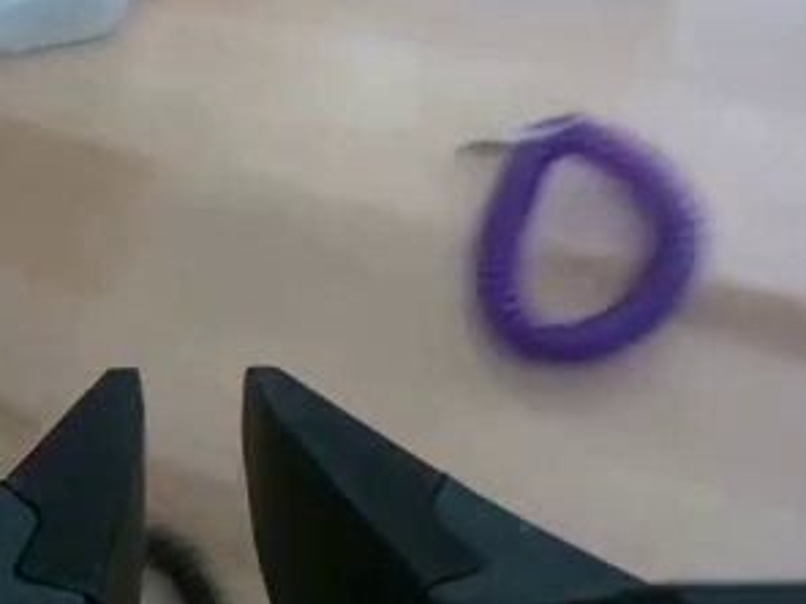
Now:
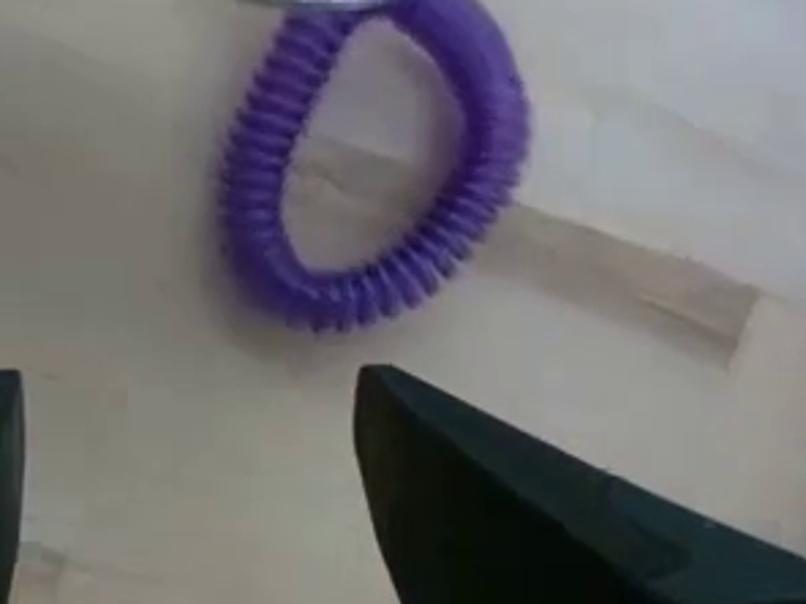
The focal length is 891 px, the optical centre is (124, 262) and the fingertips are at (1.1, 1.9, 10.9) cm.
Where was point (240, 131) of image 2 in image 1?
[481, 234]
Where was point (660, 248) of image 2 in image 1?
out of view
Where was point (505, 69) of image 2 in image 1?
[670, 175]
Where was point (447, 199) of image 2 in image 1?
[648, 271]
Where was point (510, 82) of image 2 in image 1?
[677, 185]
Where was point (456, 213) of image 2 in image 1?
[654, 277]
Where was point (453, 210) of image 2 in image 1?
[652, 276]
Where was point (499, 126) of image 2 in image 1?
[676, 214]
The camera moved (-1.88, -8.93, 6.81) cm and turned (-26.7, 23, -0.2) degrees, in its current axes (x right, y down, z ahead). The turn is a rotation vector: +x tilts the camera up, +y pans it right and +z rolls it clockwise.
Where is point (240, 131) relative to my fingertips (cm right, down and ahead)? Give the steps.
Same point in image 1: (481, 234)
Lens distortion: small
With the camera's turn undone = (481, 234) rotated by (26.7, -23, 0.2) degrees = (121, -206)
Parallax in y = -206 - 131 = -337 px
Pixels from centre = -206 - 262 = -468 px
Depth = (focal length * move down - pixels from centre * move ahead) / parallax = (891 * (-8.93) - (-468) * 6.81) / (-337) = (-7956.63 - (-3187.08)) / (-337) = -4769.55 / (-337) = 14.2 cm
Right of the camera = (x - centre x) * depth / focal length = (240 - 124) * 14.2 / 891 = 1.8 cm
Down from the camera = (y - centre y) * depth / focal length = (131 - 262) * 14.2 / 891 = -2.1 cm
Offset = (right, down, depth) - fingertips = (1.8, -2.1, 14.2) - (1.1, 1.9, 10.9) = (0.7, -4.0, 3.3) cm
Would closing now pinch that exact spot? no
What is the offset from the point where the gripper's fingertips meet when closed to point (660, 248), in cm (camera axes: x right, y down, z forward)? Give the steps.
Same point in image 1: out of view, so can't triangulate
Depth: about 16.2 cm
Right of the camera: about 9.9 cm
Down from the camera: about -0.2 cm
Offset = (right, down, depth) - fingertips = (9.9, -0.2, 16.2) - (1.1, 1.9, 10.9) = (8.8, -2.1, 5.3) cm
Would closing now pinch that exact spot? no
